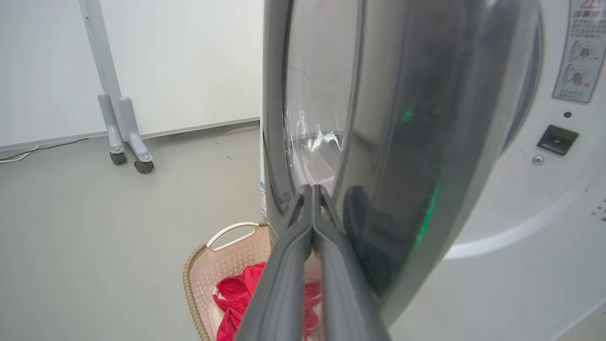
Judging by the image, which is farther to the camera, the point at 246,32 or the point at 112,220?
the point at 246,32

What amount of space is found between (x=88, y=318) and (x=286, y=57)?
610 millimetres

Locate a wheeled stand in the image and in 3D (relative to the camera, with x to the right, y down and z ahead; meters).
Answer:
(134,134), at (-0.667, -0.225, 0.908)

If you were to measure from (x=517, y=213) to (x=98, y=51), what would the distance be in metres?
1.205

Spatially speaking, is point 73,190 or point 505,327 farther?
point 73,190

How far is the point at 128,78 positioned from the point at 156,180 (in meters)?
0.390

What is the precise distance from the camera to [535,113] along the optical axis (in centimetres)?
18.6

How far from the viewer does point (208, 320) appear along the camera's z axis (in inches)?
14.76

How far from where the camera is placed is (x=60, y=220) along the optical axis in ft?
2.046

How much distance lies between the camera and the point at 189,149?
1083mm

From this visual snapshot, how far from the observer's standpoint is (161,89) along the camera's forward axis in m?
0.909

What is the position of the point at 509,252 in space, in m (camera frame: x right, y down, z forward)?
(0.199, 0.059, 0.211)

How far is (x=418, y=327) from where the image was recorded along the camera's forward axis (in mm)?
322

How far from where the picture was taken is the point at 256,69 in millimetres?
1109

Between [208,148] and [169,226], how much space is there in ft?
1.802

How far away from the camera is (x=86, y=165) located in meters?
0.887

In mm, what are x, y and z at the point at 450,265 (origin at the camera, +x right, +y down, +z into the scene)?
(173, 87, 260)

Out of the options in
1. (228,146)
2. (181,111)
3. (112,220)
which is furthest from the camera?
(228,146)

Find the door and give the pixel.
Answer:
(402, 141)
